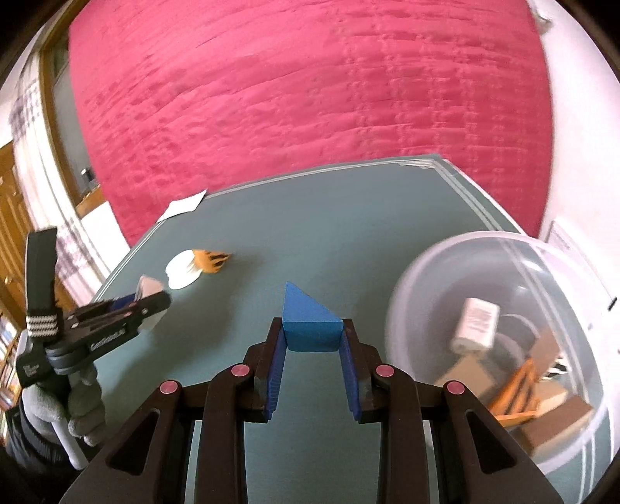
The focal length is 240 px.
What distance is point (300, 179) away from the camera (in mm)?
523

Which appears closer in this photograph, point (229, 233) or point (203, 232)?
point (229, 233)

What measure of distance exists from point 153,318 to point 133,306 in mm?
48

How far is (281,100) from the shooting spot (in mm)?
498

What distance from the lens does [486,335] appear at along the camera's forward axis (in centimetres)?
13.5

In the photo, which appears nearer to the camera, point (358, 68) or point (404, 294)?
point (404, 294)

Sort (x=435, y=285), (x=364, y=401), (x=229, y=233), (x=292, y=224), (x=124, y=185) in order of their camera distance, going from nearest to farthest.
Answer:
(x=364, y=401) < (x=435, y=285) < (x=292, y=224) < (x=229, y=233) < (x=124, y=185)

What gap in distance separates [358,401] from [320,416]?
0.102 m

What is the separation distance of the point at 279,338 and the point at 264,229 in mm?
294

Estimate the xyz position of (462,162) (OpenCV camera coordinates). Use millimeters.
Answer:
(419, -280, 522)

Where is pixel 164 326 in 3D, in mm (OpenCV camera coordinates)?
(-182, 77, 252)

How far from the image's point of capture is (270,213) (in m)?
0.420

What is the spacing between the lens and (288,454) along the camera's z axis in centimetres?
12.6

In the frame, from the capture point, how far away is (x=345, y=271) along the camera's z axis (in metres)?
0.258

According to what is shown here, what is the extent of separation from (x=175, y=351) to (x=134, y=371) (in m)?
0.069

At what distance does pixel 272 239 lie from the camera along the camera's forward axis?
34.7cm

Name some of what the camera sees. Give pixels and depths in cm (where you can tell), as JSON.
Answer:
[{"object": "blue wedge block", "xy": [310, 322], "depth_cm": 10.7}, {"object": "clear plastic bowl", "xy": [419, 287]}, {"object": "white adapter", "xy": [477, 322], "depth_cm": 14.5}]

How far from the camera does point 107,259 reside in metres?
1.456
